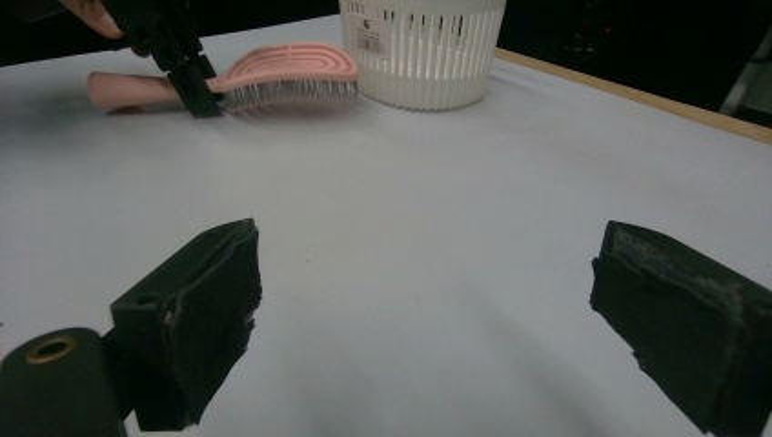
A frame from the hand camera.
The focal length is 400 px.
Q: Direction check: does moving the basket near (419, 42) to the pink hairbrush mean going left or right in the image?
A: left
Q: Compared to the pink hairbrush, does the pink handle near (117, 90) lie to the left or the right in this wrist-camera image?
A: left
Q: Would a 1cm gap between the fingers be too small for the pink handle?
A: yes
